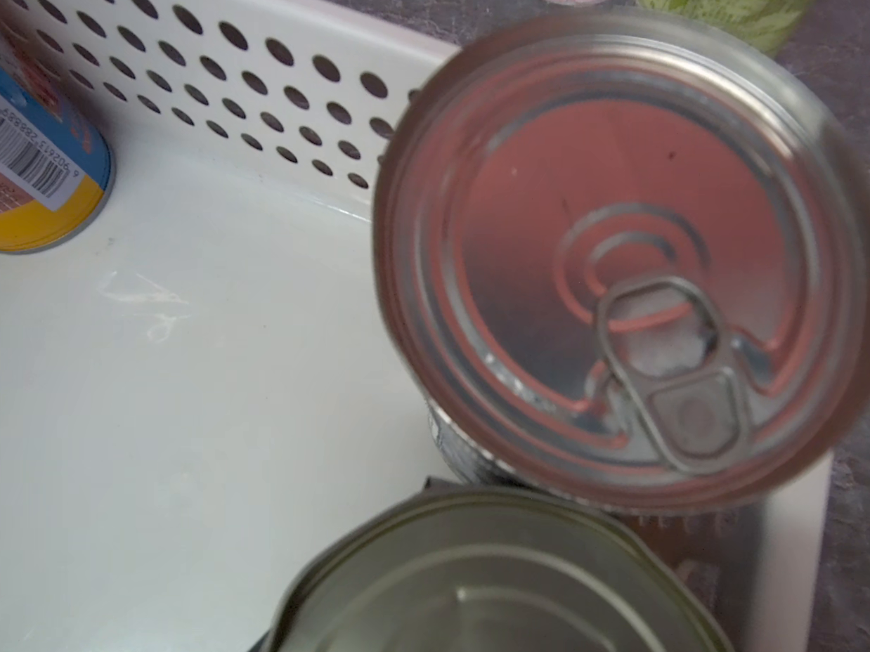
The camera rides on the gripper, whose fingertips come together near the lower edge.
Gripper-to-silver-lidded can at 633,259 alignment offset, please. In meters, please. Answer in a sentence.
Translate 0.025 m right and 0.069 m up.
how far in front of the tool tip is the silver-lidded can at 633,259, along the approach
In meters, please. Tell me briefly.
0.019 m or so.
